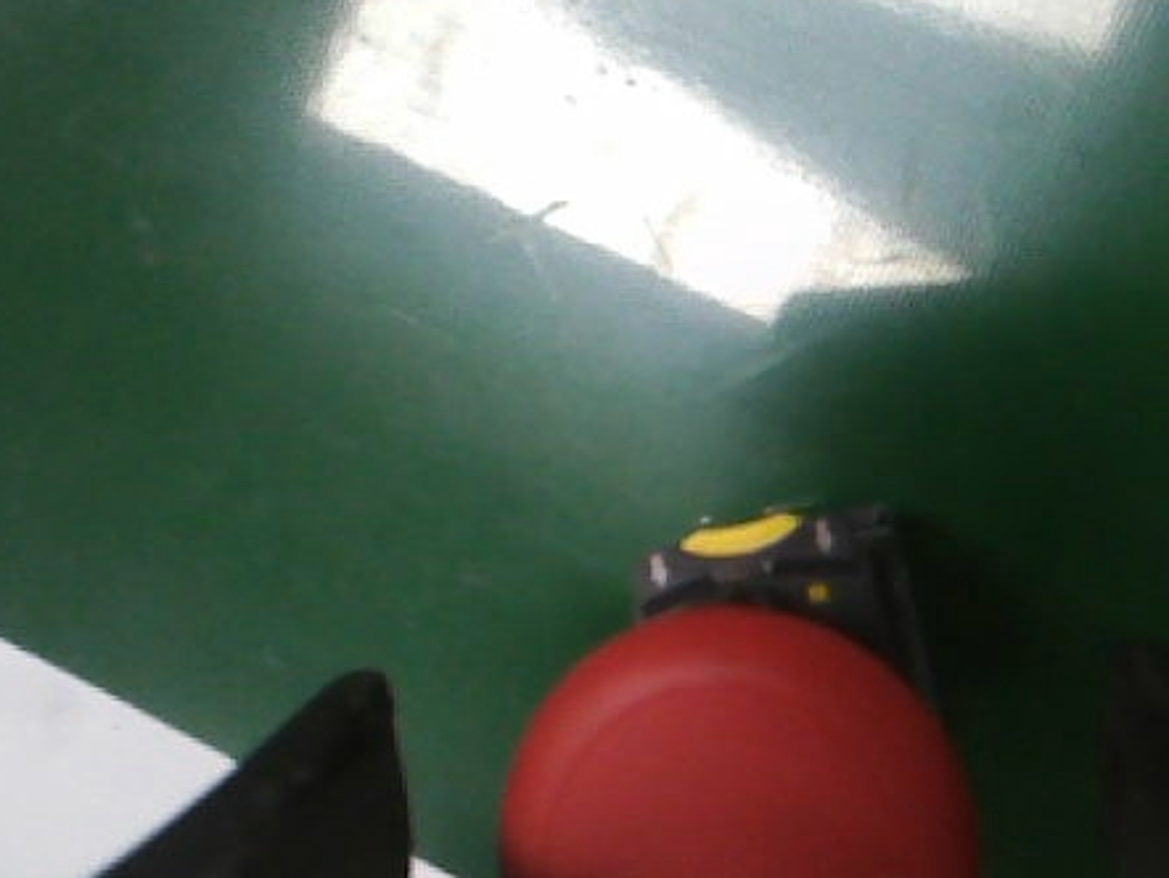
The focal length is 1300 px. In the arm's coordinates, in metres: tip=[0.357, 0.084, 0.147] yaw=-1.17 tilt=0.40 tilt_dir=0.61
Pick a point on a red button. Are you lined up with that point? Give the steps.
Red button: pixel (739, 837)
Where the gripper would land: (771, 760)
Offset right in the image ≈ -0.002 m
Offset up in the image ≈ -0.003 m
Image right, in the arm's axes = (cos(yaw), sin(yaw)) = (cos(-1.17), sin(-1.17)) = (0.390, -0.921)
Image up, in the arm's axes = (-sin(yaw), cos(yaw)) = (0.921, 0.390)
Move = offset right × image right + offset up × image up = -0.002 × (0.390, -0.921) + (-0.003) × (0.921, 0.390) = (-0.004, 0.001) m
Target = tip + move = (0.357, 0.084) + (-0.004, 0.001) = (0.353, 0.085) m
Distance to move = √((-0.004)² + 0.001²) = 0.004 m
Lined up (within 0.02 m)? 0.004 < 0.02, so yes
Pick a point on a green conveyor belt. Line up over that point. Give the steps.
Green conveyor belt: pixel (300, 326)
Where the gripper would land: (771, 760)
Offset right in the image ≈ -0.071 m
Offset up in the image ≈ 0.047 m
Image right, in the arm's axes = (cos(yaw), sin(yaw)) = (cos(-1.17), sin(-1.17)) = (0.390, -0.921)
Image up, in the arm's axes = (-sin(yaw), cos(yaw)) = (0.921, 0.390)
Move = offset right × image right + offset up × image up = -0.071 × (0.390, -0.921) + 0.047 × (0.921, 0.390) = (0.016, 0.084) m
Target = tip + move = (0.357, 0.084) + (0.016, 0.084) = (0.373, 0.168) m
Distance to move = √(0.016² + 0.084²) = 0.086 m
Lined up already (within 0.02 m)? 0.086 ≥ 0.02, so no
